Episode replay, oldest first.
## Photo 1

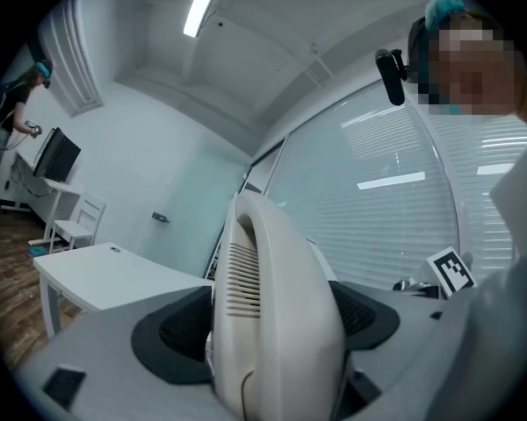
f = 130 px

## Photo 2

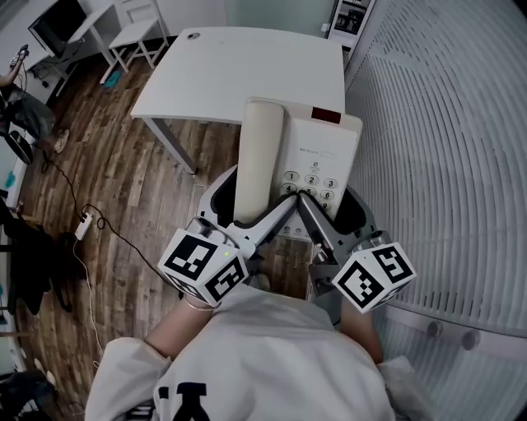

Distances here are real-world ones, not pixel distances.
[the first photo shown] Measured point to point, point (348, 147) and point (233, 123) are 86.5 inches apart.
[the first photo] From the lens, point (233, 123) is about 82.9 inches away.
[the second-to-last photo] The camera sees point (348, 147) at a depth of 21.9 inches.
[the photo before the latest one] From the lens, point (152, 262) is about 25.8 inches away.
